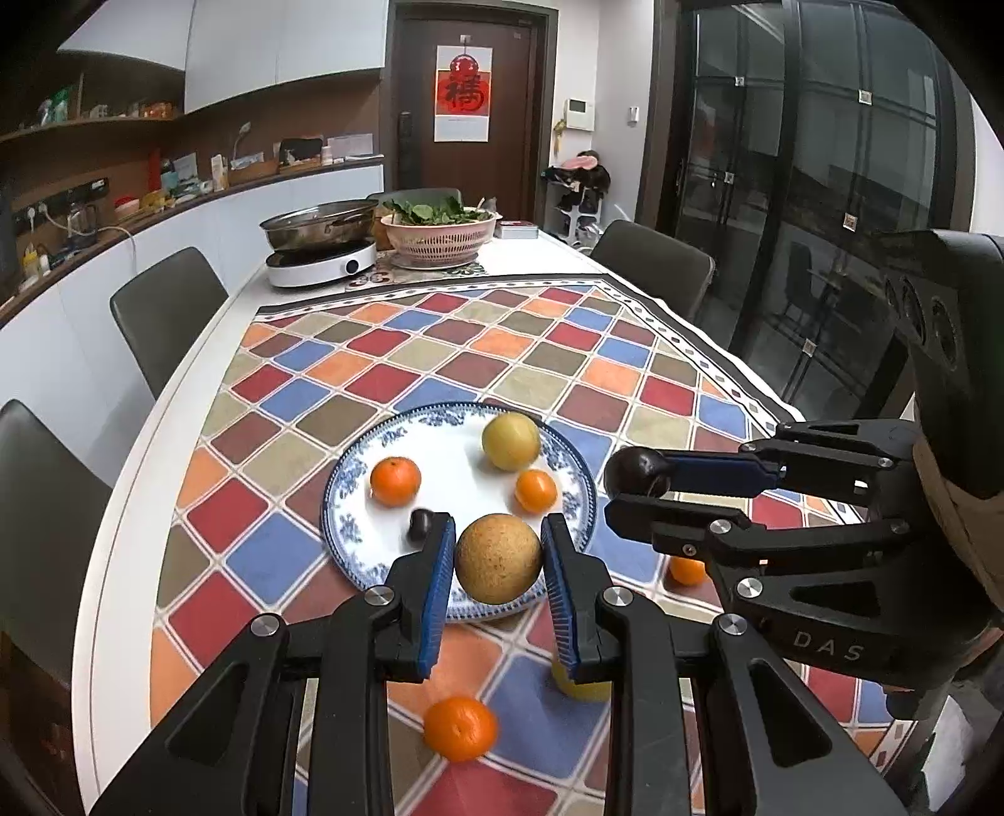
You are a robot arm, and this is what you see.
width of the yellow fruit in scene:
4.8 cm
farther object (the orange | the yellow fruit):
The yellow fruit
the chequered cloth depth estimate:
48.5 cm
